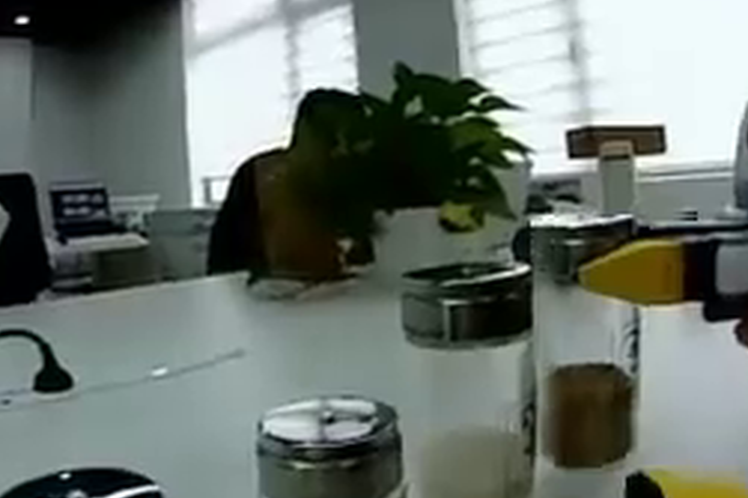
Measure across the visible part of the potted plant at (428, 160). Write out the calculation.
Actual span ≈ 35.6 cm
Opposite edges: (305, 202), (508, 134)
Apparent span = sqrt((508 - 305)^2 + (202 - 134)^2) = 214 px
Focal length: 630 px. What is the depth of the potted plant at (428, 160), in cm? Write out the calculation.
Distance = focal length * actual span / apparent span = 630 * 35.6 / 214 = 104.8 cm
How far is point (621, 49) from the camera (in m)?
2.206
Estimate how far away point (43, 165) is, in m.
5.224
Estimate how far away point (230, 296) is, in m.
1.084
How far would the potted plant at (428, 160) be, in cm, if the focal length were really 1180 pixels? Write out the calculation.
Distance = focal length * actual span / apparent span = 1180 * 35.6 / 214 = 196.3 cm
